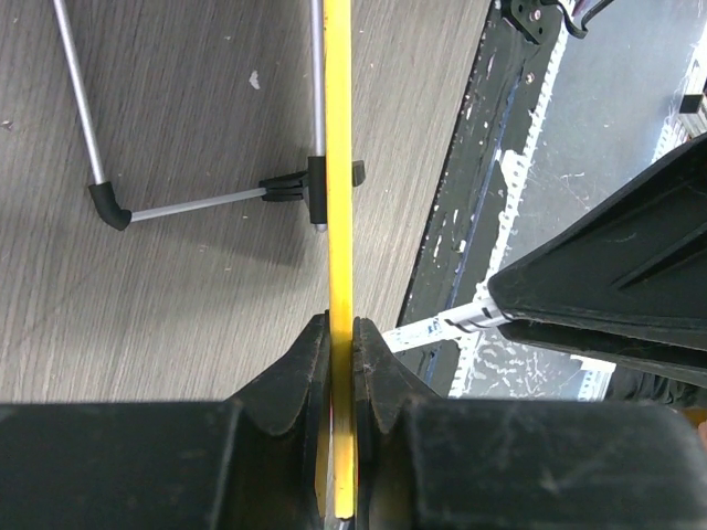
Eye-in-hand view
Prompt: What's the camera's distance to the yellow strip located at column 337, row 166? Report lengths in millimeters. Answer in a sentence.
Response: The estimated depth of the yellow strip located at column 337, row 166 from the camera is 105 mm.

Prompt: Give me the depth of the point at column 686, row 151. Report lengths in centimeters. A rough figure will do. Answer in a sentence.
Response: From the lens, the point at column 686, row 151 is about 14 cm away.

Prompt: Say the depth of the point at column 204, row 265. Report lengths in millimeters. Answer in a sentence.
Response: Relative to the camera, the point at column 204, row 265 sits at a depth of 292 mm.

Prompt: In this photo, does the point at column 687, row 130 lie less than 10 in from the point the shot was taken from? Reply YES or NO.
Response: NO

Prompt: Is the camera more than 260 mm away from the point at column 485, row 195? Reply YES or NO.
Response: YES

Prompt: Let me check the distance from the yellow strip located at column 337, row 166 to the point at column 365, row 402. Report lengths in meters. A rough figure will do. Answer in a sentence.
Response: distance from the yellow strip located at column 337, row 166 to the point at column 365, row 402 is roughly 0.05 m

